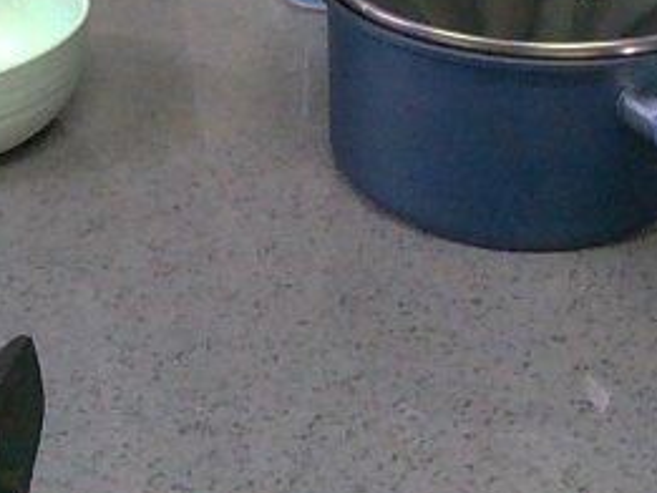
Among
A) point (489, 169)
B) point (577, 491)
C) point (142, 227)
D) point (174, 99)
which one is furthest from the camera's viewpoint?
point (174, 99)

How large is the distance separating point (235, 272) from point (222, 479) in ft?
0.32

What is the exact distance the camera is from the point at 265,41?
537 mm

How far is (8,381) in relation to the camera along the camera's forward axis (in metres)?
0.09

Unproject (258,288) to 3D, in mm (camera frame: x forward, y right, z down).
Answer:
(373, -26, 15)

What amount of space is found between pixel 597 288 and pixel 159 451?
167 millimetres

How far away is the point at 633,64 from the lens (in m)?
0.33

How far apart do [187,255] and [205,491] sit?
11.3 cm

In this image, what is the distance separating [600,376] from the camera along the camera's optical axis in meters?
0.33

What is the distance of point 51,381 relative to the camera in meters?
0.34

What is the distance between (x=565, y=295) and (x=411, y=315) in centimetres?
5.7

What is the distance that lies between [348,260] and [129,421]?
10.6cm

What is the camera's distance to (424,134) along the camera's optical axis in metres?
0.37

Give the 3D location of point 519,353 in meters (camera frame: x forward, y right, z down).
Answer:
(0.343, 0.065, 0.036)

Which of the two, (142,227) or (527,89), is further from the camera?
(142,227)

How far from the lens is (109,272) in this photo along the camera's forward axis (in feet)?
1.25

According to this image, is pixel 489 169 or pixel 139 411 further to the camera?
pixel 489 169

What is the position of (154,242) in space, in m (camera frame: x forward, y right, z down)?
(0.394, -0.067, -0.002)

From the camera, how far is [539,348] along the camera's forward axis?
1.131 ft

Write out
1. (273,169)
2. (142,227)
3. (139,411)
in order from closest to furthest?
(139,411) < (142,227) < (273,169)

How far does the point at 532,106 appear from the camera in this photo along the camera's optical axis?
0.34m

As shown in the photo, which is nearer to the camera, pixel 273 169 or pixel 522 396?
pixel 522 396

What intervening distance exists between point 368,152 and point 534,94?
0.08 metres
